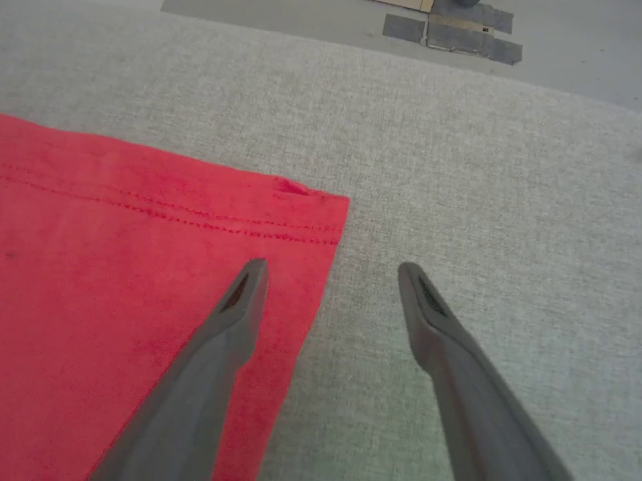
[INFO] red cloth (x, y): x=59, y=267
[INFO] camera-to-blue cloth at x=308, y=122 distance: no blue cloth visible
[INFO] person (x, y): not in frame
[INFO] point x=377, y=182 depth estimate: 13.6 centimetres
